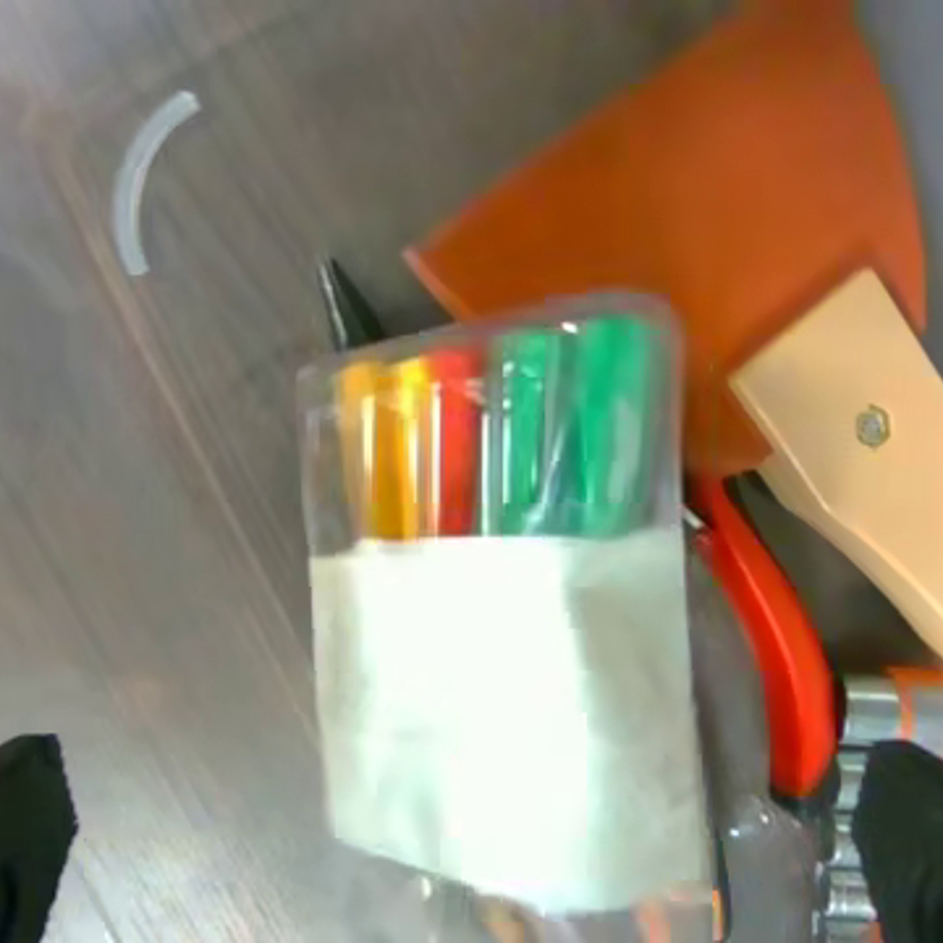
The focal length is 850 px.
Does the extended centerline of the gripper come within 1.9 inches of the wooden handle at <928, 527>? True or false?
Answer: false
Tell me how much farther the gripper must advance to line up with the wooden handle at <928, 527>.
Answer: 3.0 inches
